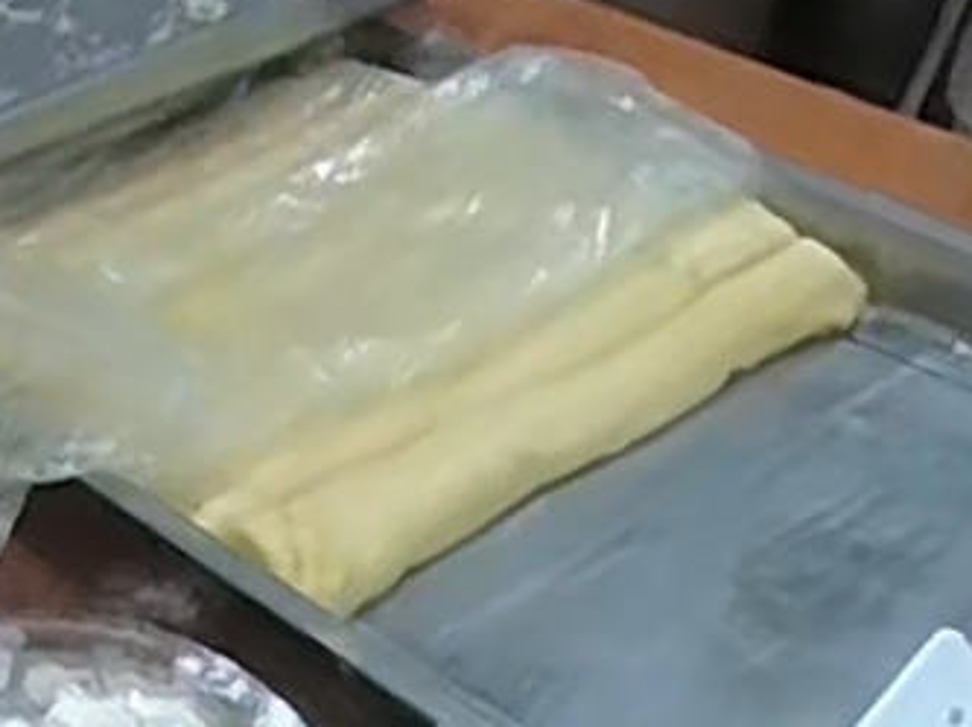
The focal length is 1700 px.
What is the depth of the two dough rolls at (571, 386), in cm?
73.6
